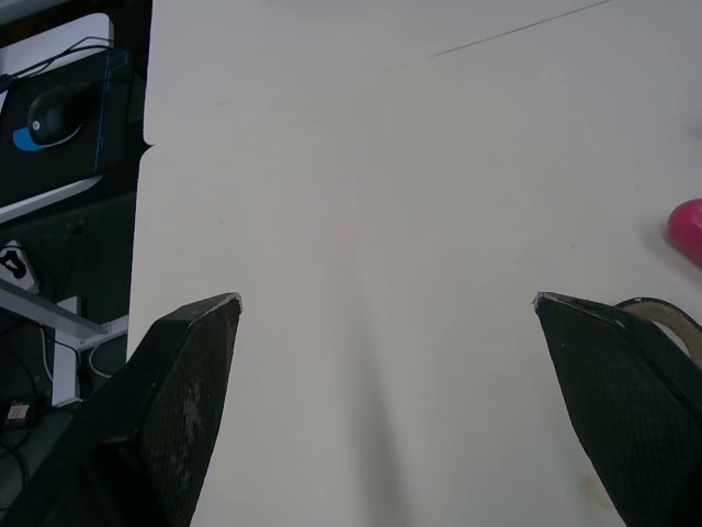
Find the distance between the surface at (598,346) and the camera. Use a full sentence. The depth of the surface at (598,346) is 3.1 inches.
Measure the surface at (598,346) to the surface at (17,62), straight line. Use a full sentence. The surface at (598,346) and the surface at (17,62) sit about 38.8 inches from each other.
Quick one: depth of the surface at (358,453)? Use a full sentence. Measured from the camera, the surface at (358,453) is 7.7 inches away.
